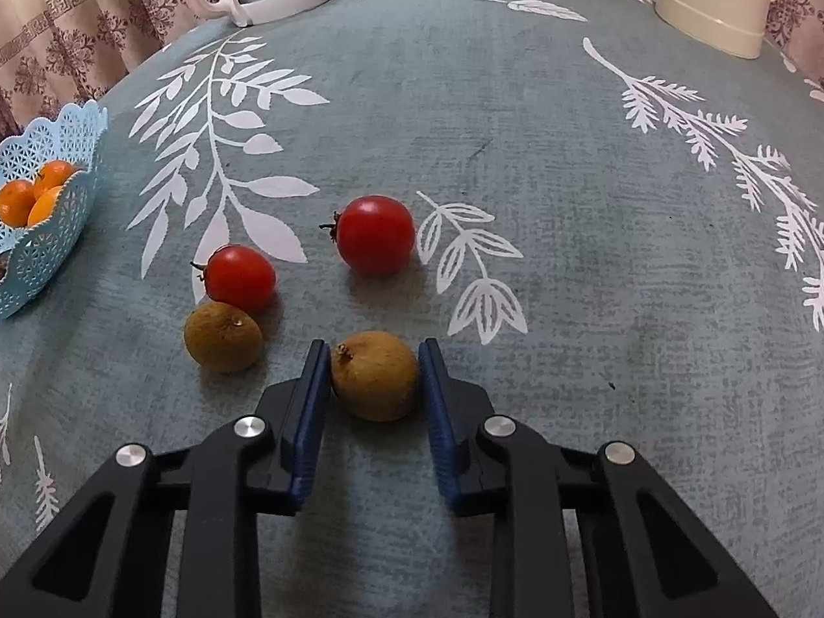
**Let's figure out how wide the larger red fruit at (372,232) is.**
3.0 cm

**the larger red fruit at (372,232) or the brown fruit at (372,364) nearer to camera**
the brown fruit

